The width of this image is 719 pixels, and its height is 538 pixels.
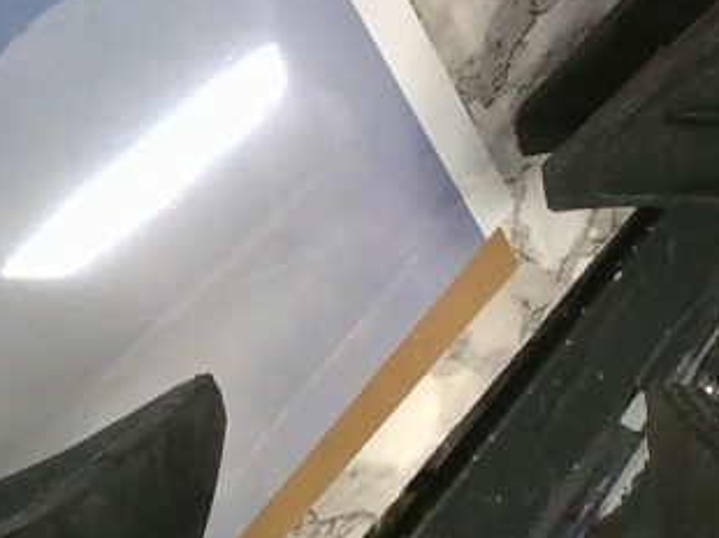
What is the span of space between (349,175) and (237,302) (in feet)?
0.148

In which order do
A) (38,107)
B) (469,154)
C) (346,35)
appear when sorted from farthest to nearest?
(469,154) > (346,35) > (38,107)

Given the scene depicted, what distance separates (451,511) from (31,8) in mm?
180

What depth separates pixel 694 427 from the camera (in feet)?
0.399

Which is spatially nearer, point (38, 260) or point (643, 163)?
point (38, 260)

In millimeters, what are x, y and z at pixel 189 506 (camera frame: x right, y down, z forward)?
(-25, 35, 137)

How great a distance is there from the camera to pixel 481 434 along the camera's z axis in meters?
0.285

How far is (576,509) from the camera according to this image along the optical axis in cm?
31.4

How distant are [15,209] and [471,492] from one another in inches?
6.38

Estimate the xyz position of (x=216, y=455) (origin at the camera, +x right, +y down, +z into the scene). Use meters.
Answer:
(-0.023, 0.030, 0.151)

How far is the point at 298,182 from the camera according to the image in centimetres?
22.9

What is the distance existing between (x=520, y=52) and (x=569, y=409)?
0.122 meters

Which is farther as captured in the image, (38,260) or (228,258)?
(228,258)

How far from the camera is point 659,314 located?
33.8 centimetres

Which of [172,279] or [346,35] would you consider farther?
[346,35]

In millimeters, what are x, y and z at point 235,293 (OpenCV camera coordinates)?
(-29, 6, 221)

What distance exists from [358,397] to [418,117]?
0.258ft

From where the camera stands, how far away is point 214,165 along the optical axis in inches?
8.47

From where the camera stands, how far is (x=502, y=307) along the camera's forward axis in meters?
0.284

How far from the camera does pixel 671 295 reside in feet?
1.122

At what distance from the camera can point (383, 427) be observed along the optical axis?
0.844 feet

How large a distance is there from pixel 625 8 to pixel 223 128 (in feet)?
0.415

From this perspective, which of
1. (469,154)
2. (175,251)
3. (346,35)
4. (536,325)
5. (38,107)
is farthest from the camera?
(536,325)
